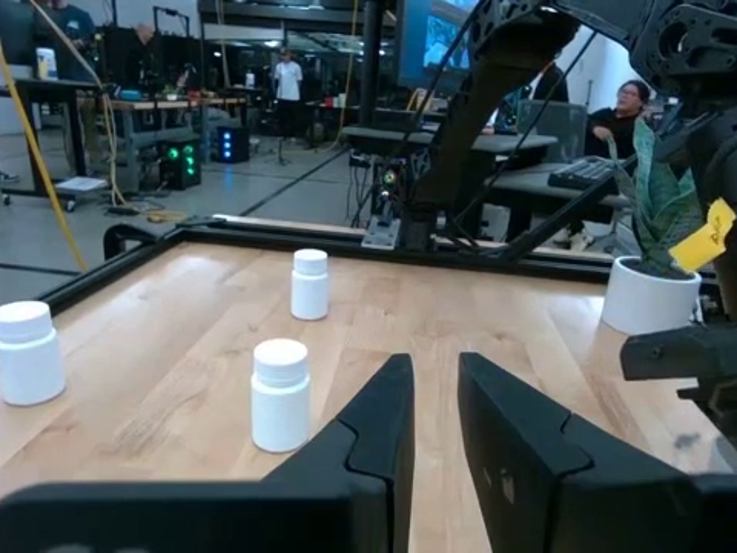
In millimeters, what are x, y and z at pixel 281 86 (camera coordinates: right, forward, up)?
(-746, 4339, 1642)

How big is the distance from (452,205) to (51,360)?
51.8cm

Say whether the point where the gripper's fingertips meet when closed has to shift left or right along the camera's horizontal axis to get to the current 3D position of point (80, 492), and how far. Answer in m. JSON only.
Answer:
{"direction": "left", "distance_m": 0.035}

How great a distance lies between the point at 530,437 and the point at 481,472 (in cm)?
2.4

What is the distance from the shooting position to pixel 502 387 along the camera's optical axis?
0.278 ft

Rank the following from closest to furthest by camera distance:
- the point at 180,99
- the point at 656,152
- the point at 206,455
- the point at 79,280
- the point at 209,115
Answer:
the point at 656,152
the point at 206,455
the point at 79,280
the point at 180,99
the point at 209,115

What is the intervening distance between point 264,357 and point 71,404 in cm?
17.3

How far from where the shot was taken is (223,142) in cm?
440.8

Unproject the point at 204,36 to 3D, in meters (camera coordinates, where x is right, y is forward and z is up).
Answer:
(-1.363, 4.204, 2.012)

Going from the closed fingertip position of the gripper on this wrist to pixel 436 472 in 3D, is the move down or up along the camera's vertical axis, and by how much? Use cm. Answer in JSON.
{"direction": "down", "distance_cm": 11.3}

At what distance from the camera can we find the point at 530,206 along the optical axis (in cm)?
118.4

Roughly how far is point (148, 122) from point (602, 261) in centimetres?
390.6

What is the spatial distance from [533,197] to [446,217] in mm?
480

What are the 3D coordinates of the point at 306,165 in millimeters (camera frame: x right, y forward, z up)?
(-535, 4359, 969)

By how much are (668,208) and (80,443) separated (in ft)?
1.914

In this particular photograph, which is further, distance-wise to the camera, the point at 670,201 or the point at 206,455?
the point at 670,201

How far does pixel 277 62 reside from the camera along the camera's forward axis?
430.1 centimetres

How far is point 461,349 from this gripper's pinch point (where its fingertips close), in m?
0.413

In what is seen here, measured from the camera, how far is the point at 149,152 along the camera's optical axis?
12.676 feet

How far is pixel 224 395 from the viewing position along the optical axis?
40.9cm

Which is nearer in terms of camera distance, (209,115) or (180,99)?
(180,99)

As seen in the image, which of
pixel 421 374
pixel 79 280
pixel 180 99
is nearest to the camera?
pixel 421 374

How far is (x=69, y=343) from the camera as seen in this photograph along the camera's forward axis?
476 mm

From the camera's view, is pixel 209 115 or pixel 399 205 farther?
pixel 209 115

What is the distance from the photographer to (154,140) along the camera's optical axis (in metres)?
3.776

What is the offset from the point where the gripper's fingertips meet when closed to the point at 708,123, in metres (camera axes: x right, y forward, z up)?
(0.164, 0.144, 0.100)

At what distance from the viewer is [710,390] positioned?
231 mm
